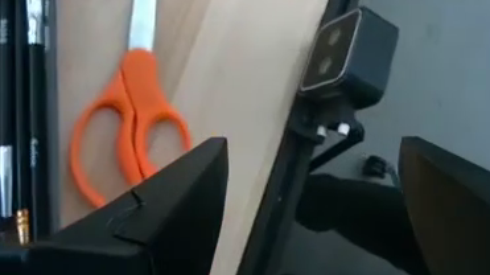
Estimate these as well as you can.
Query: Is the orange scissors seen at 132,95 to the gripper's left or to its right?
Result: left
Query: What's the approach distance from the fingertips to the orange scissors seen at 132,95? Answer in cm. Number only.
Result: 10
